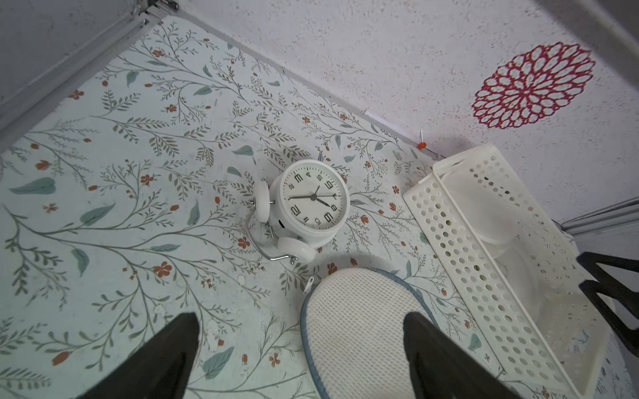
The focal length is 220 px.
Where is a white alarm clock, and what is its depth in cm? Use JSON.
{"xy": [305, 204], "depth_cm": 28.7}
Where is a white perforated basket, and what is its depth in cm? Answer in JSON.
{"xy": [549, 349], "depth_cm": 29.7}
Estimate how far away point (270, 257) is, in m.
0.266
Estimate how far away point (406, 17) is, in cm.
38.9
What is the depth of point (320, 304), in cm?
26.0
